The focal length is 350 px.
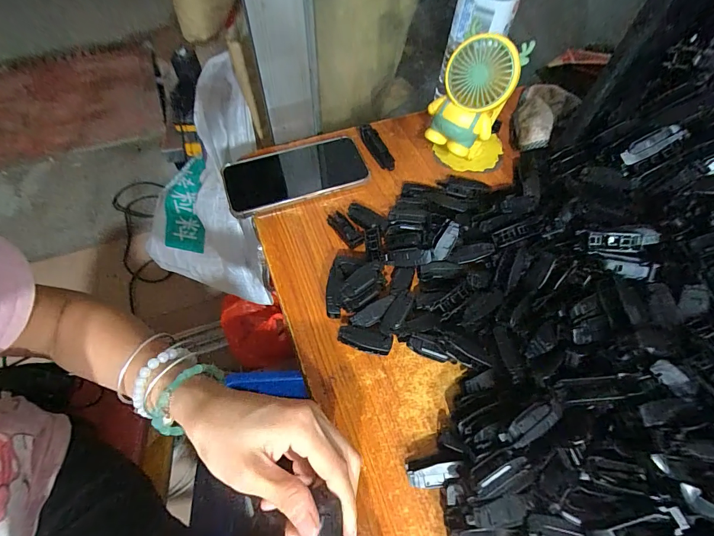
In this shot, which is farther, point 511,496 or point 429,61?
point 429,61

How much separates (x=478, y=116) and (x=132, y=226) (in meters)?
1.153

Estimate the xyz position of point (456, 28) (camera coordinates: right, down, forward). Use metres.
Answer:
(0.115, -0.277, 0.407)

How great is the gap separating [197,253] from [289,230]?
44.6cm

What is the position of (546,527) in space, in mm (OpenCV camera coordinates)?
(127, 174, 241)

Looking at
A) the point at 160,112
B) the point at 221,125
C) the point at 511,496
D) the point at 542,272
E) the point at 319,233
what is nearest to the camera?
the point at 511,496

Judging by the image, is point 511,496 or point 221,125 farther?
point 221,125

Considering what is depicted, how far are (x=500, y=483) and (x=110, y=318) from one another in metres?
0.332

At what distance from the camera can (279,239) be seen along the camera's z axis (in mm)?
388

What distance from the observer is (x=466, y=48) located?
33.6 centimetres

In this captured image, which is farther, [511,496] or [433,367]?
[433,367]

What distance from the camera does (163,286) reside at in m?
1.013

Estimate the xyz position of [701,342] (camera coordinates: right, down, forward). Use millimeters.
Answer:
(245, 53, 256)

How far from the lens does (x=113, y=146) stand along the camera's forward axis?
4.241 ft

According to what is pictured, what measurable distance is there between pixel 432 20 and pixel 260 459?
884 millimetres

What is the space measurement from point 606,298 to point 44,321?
46.5cm

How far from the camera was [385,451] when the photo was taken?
0.287 meters

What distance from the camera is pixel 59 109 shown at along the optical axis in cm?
139.2

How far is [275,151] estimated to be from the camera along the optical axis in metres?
0.442

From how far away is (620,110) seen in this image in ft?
1.145

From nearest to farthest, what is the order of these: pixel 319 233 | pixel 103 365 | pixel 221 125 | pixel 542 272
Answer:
1. pixel 103 365
2. pixel 542 272
3. pixel 319 233
4. pixel 221 125

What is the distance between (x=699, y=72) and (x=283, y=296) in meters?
0.438

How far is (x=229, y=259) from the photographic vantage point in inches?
26.40
